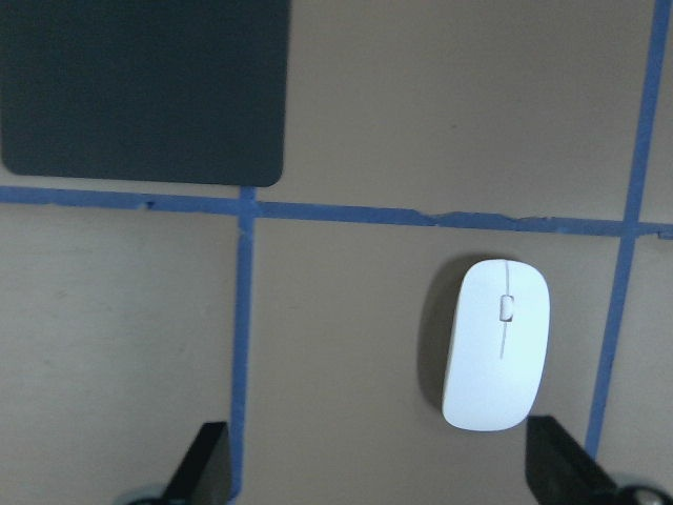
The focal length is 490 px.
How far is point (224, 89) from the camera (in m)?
0.275
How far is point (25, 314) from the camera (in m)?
0.298
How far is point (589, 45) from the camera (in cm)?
27.8
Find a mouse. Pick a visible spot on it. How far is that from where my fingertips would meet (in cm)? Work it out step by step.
Where the fingertips would meet: pixel (374, 428), depth ≈ 16.0 cm
Mouse: pixel (501, 320), depth ≈ 28.4 cm
Forward = object depth - fingertip depth = 28.4 - 16.0 = 12.4 cm
Right of the fingertips ≈ 8.2 cm
Down from the fingertips ≈ -1.8 cm
Total distance = sqrt(forward^2 + right^2 + down^2) = sqrt(12.4^2 + 8.2^2 + (-1.8)^2) = 15.0 cm
